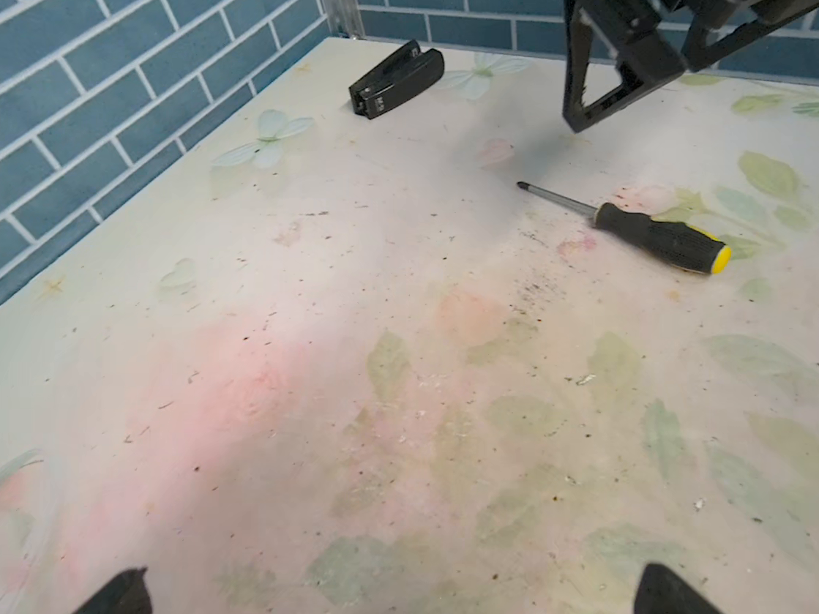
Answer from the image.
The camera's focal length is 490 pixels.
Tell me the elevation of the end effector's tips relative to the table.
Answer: The drop is 16.1 centimetres.
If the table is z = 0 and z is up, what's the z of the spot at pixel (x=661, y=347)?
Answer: Its height is 0.0 centimetres.
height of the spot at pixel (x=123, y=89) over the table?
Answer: It's 7.2 centimetres up.
